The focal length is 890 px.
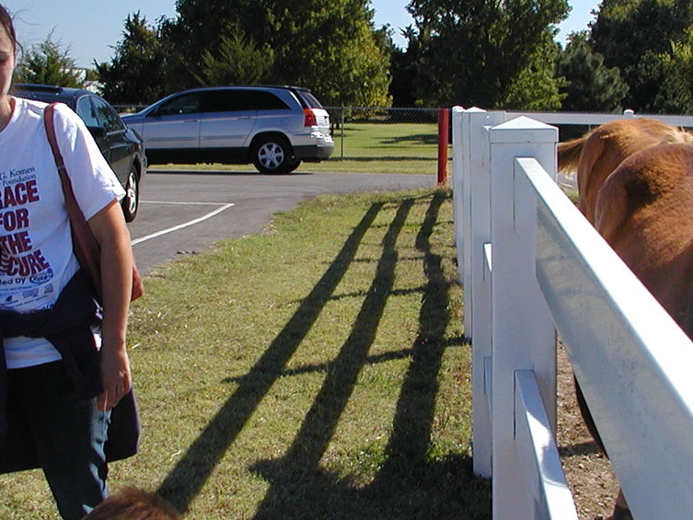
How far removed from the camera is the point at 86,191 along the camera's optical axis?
2482 mm

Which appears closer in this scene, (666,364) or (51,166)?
(666,364)

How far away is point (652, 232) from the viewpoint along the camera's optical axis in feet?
12.5

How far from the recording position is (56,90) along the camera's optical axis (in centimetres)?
1089

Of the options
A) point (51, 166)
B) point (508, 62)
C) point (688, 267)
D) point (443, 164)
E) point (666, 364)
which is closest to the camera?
point (666, 364)

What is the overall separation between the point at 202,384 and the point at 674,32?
177ft

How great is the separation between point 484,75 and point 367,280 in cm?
3467

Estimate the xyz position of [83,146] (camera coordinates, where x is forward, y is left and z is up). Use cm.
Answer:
(251, 73, 32)

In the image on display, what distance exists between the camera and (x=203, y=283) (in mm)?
8281

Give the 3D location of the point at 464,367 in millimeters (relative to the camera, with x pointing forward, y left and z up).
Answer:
(5645, -745, -676)

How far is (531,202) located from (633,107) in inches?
1848

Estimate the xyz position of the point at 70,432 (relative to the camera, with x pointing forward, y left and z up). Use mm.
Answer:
(2494, 744, -463)

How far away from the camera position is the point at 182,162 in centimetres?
2106

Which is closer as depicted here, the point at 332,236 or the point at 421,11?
the point at 332,236

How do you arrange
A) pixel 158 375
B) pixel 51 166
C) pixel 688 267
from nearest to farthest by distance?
pixel 51 166
pixel 688 267
pixel 158 375

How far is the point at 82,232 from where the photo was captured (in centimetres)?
251

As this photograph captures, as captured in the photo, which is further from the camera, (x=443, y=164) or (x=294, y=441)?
(x=443, y=164)

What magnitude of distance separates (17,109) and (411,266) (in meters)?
6.57

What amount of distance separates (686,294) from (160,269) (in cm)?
668

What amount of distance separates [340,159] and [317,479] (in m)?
21.3

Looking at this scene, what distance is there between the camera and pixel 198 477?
409cm

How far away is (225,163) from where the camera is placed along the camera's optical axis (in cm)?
2072

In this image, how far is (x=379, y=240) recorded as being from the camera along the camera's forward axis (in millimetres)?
10435
